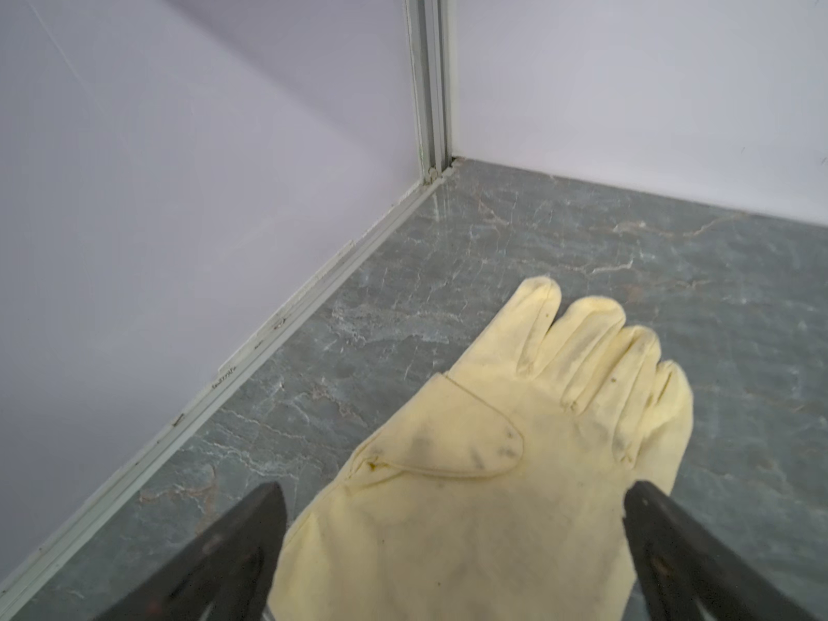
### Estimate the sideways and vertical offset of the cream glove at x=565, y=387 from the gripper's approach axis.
72 millimetres right; 50 millimetres down

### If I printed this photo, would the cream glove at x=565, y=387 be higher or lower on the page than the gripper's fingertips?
higher

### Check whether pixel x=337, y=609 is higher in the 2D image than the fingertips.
no

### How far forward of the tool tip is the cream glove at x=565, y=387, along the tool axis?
~108 millimetres

